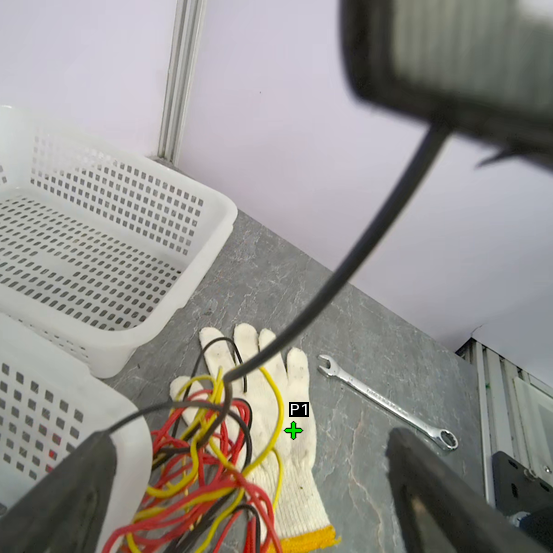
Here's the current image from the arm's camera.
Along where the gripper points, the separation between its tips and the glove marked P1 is 14.8 cm.
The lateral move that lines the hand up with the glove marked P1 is 5.1 cm to the right.
